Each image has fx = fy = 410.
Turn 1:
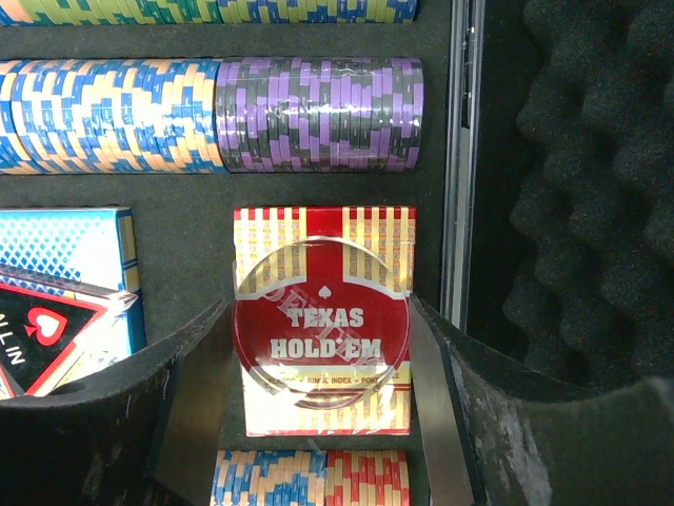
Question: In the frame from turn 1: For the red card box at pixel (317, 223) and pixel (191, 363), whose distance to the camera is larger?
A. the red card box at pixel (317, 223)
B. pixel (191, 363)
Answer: A.

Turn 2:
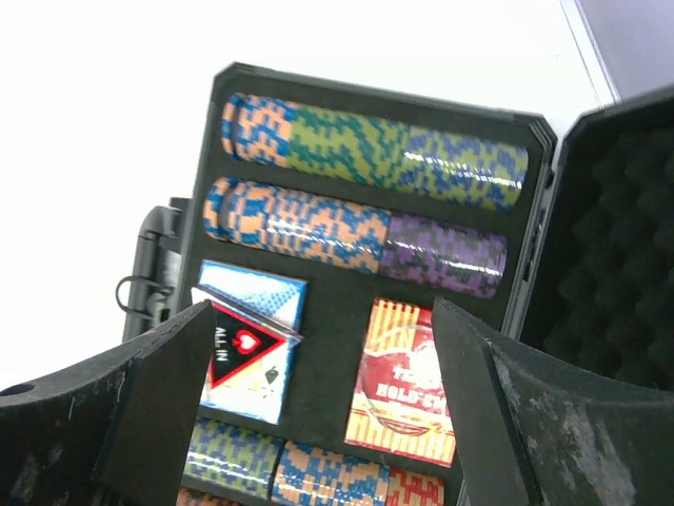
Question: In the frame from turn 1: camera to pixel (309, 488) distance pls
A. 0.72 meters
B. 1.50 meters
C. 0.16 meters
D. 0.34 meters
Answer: C.

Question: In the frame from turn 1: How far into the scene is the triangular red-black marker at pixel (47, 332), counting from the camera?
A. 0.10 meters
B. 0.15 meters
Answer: B.

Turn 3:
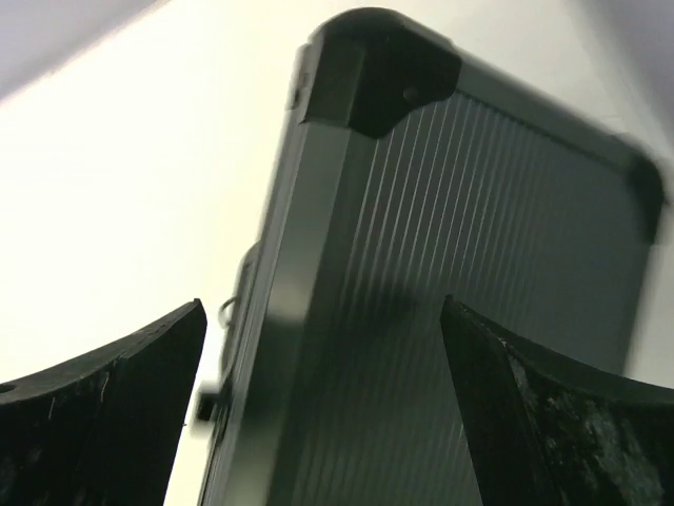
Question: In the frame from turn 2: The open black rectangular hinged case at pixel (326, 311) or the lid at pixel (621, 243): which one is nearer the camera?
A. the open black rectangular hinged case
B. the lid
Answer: B.

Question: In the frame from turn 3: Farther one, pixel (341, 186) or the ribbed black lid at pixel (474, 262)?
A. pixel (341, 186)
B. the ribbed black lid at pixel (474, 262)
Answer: B.

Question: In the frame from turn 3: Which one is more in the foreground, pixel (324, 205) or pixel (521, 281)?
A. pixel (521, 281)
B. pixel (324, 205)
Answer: B.

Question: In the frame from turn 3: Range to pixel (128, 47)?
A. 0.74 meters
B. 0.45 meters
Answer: B.

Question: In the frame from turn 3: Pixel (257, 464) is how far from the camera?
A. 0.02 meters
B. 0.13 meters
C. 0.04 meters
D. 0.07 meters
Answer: B.

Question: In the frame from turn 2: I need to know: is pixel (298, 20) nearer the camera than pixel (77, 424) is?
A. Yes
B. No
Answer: B.

